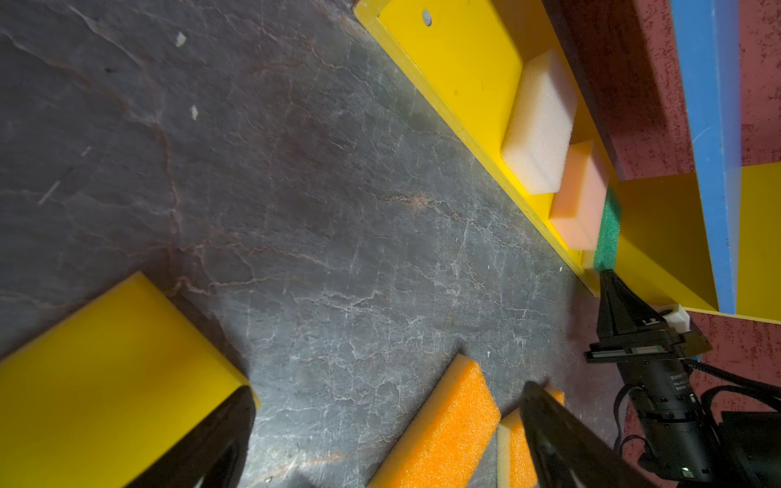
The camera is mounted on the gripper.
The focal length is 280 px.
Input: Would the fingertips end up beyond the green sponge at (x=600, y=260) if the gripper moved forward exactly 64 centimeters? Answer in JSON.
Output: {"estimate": true}
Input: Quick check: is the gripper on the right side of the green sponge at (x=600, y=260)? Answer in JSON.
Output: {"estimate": false}
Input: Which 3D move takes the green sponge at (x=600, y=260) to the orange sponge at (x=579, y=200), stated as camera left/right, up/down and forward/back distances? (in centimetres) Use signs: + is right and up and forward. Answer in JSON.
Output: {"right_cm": -7.8, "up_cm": 6.5, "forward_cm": -7.0}
